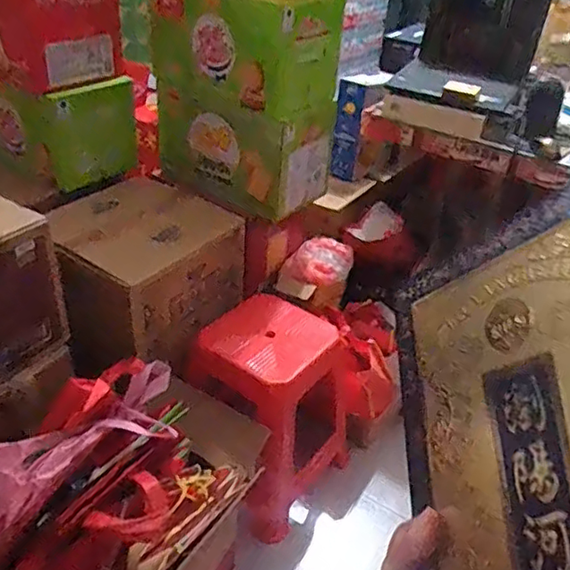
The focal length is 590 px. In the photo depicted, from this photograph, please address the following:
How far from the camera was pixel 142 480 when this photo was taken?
0.926 meters

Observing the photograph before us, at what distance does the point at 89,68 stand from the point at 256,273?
0.676 metres

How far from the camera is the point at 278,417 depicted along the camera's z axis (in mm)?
1308

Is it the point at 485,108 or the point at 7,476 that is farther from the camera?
the point at 485,108

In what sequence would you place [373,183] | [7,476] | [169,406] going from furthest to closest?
[373,183] → [169,406] → [7,476]

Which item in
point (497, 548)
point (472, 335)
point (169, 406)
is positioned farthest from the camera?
point (169, 406)

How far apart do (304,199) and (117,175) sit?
1.735 ft

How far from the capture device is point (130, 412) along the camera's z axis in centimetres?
110.5

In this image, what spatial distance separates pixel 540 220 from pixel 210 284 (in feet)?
3.959

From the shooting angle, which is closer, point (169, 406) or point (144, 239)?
point (169, 406)

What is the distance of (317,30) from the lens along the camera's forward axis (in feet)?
4.519

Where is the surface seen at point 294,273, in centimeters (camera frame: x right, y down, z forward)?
(2.9, -3.4, 175.1)

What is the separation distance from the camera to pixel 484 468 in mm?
300

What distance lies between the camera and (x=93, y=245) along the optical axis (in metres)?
1.378

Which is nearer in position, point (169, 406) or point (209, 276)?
point (169, 406)

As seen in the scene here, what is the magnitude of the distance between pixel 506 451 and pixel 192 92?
1397 mm

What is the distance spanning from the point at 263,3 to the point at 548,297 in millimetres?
1183

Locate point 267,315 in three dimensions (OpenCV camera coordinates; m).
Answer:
(-0.044, 0.074, 1.439)

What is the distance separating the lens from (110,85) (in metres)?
1.557

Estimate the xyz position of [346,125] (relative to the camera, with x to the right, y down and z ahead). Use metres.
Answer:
(0.212, -0.546, 2.026)

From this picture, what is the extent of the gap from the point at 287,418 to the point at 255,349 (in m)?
0.172

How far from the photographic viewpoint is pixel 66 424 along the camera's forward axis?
990 millimetres

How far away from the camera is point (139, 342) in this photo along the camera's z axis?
127.3cm
